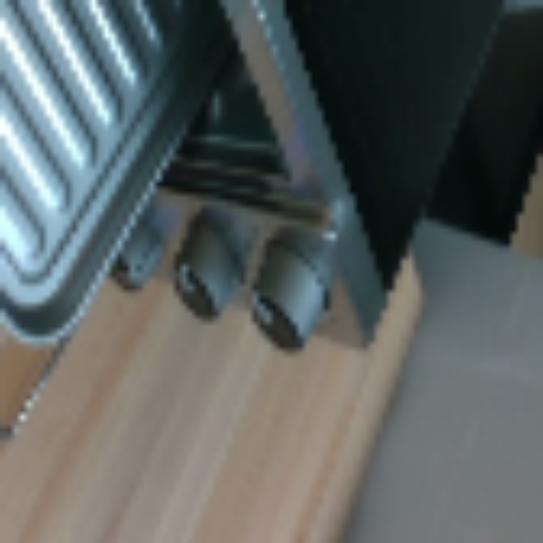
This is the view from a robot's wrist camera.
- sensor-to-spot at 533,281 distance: 801 millimeters.
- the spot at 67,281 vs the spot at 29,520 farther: The spot at 29,520.
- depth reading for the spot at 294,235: 384 millimeters.
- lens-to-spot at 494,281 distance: 817 millimeters.
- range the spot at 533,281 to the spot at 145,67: 522 millimeters.
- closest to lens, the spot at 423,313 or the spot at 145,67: The spot at 145,67.
